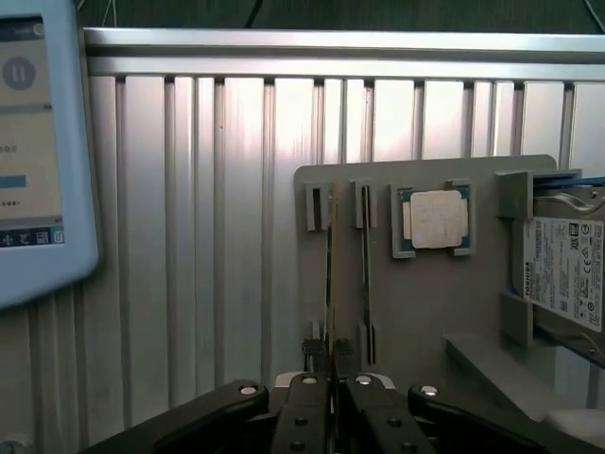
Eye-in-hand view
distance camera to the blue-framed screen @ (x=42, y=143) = 270mm
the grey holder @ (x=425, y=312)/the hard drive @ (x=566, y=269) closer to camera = The hard drive
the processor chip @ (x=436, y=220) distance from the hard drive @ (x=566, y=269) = 87mm
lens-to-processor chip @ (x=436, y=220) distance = 280mm
